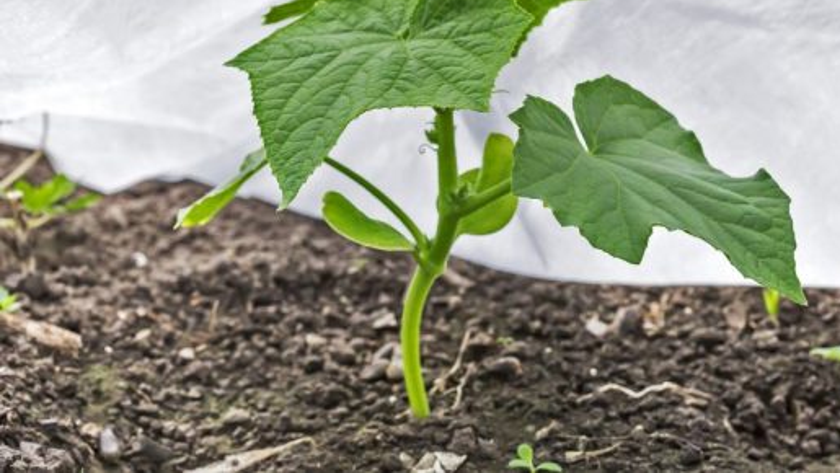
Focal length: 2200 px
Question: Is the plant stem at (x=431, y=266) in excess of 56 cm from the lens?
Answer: yes

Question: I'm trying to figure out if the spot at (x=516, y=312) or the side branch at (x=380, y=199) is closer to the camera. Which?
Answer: the side branch at (x=380, y=199)

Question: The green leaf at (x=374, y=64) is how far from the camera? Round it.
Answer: around 65 cm

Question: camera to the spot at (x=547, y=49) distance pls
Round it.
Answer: around 86 cm

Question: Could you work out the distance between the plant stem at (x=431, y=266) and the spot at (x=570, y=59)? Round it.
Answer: around 14 cm

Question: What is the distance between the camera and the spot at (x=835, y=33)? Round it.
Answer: around 84 cm

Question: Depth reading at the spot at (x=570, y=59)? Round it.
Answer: around 86 cm

